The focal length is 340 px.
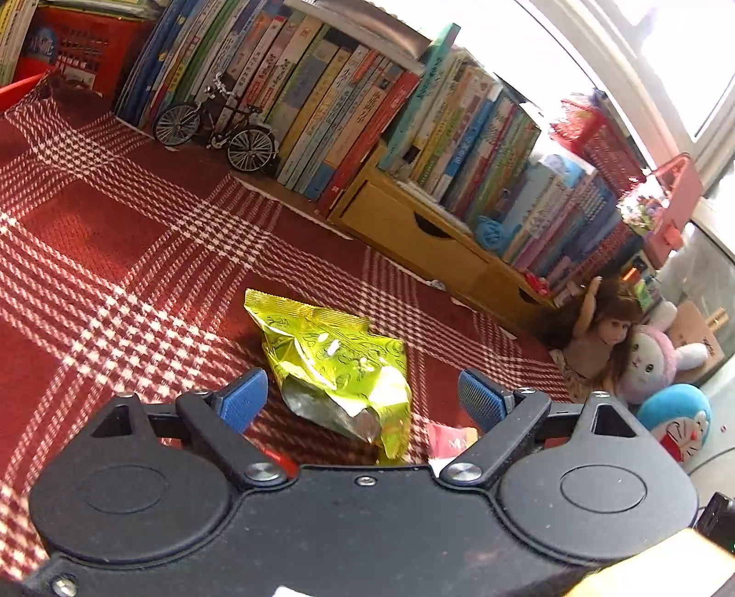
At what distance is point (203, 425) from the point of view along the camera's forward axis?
75 mm

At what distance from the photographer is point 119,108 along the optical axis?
32.8cm

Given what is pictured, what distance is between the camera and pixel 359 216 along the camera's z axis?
1.542 feet

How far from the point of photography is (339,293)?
0.36 meters

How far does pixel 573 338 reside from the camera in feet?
1.78

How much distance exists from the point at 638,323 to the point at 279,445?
72.2 centimetres

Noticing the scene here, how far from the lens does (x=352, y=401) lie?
0.18 metres

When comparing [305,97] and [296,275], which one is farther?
[305,97]

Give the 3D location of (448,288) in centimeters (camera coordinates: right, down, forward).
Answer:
(13.1, -0.1, 53.2)

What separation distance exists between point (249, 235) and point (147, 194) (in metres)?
0.12

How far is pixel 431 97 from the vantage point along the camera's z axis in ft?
1.41

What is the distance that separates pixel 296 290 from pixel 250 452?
262 mm

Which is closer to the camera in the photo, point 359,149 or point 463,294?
point 359,149

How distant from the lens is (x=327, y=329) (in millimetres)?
264

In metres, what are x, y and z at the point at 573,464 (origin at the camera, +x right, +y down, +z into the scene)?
(0.043, 0.036, 0.054)

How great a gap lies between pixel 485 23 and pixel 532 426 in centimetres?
65.7

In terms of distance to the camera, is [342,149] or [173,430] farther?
[342,149]

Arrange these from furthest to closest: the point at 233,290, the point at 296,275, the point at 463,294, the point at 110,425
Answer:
1. the point at 463,294
2. the point at 296,275
3. the point at 233,290
4. the point at 110,425

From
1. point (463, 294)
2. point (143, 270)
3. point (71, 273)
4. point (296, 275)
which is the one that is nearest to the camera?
point (71, 273)

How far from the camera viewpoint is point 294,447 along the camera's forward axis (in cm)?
21.0

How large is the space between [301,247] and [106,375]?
256mm

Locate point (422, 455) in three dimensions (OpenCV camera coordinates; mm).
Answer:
(49, 143, 267)

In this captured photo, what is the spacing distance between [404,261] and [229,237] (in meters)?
0.27
